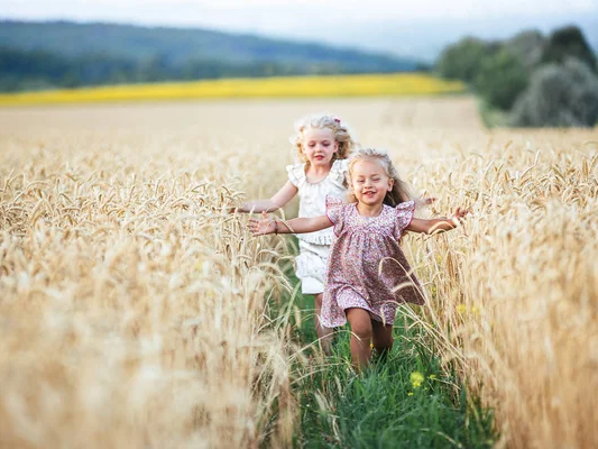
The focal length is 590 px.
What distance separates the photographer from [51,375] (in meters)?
2.02

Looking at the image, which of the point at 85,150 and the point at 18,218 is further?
the point at 85,150

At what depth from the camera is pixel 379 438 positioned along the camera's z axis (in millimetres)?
3106

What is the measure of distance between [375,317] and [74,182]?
3.33 m

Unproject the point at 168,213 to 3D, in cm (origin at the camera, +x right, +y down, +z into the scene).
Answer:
(-82, -7, 372)

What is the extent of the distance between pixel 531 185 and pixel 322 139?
1646 mm

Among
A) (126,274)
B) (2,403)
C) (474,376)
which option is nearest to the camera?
(2,403)

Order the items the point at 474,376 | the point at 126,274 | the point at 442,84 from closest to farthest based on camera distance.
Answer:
the point at 126,274 → the point at 474,376 → the point at 442,84

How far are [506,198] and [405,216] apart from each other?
640 millimetres

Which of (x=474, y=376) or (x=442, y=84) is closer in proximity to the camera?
(x=474, y=376)

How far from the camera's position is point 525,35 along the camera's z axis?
70.9m

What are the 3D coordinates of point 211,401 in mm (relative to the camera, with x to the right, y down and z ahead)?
(-380, 767, 2572)

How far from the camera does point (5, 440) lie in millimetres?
1840

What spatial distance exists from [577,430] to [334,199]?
6.98ft

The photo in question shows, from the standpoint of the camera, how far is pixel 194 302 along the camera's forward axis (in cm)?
294

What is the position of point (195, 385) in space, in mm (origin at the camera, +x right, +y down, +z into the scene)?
(-390, 608, 2236)

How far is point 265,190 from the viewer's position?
8.05m

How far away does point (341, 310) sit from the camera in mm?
4007

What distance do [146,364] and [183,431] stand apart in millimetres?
464

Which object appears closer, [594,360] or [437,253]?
[594,360]

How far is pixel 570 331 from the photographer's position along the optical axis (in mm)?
2506

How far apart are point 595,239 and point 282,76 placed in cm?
7337

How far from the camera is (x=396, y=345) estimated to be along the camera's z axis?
4.50m
